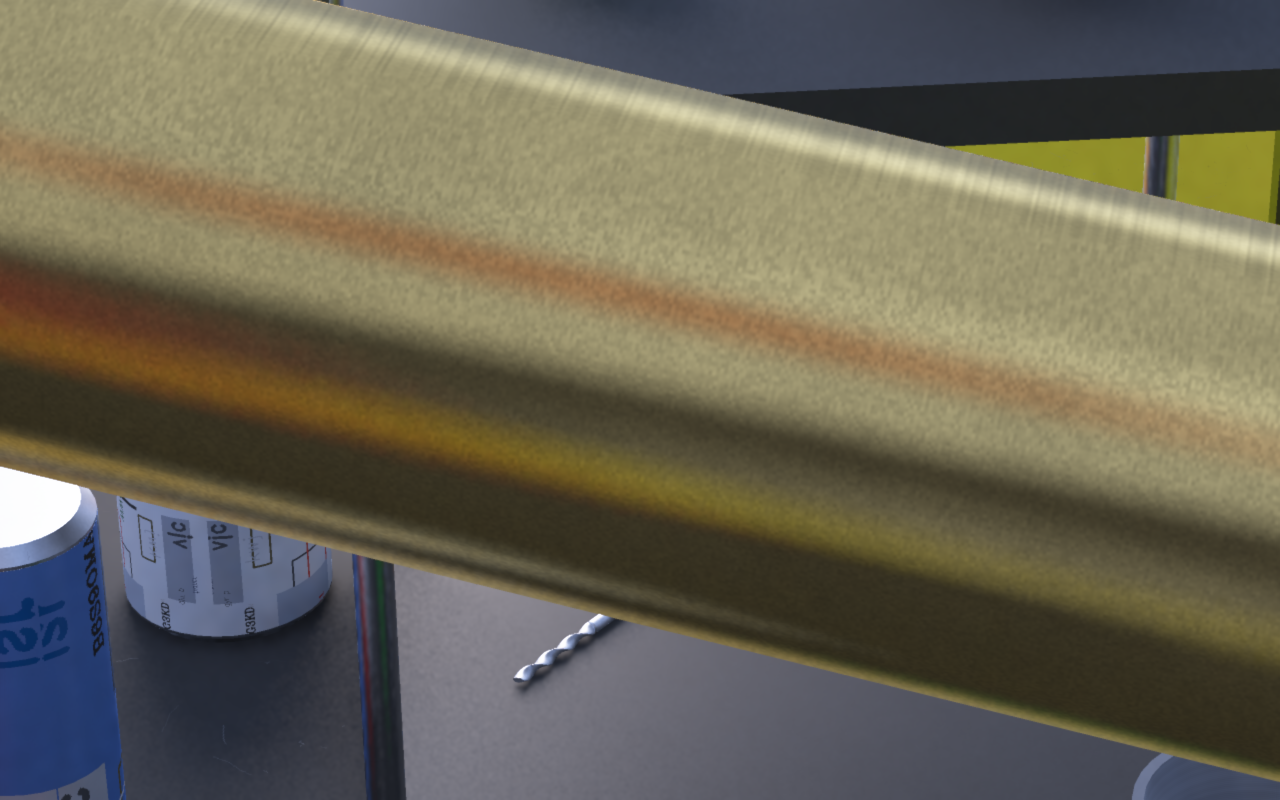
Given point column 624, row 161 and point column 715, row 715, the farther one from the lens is point column 715, row 715.
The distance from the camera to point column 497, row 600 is 119.7 cm.
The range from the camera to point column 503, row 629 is 118.3 cm.
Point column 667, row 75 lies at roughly 93.4 cm from the camera.
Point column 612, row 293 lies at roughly 45.2 cm from the camera.
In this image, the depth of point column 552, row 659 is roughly 116.5 cm.
